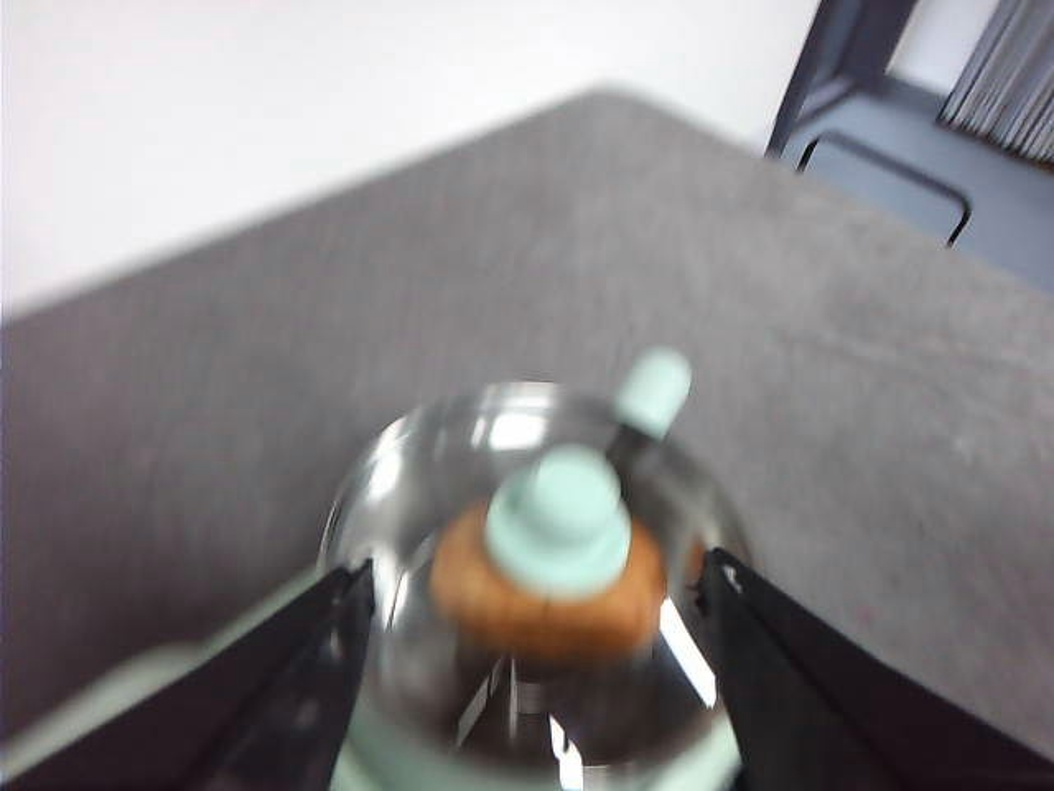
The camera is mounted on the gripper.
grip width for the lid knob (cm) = 4.8
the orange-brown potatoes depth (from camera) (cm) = 25.3
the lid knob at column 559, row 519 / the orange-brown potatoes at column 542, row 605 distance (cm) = 4.0
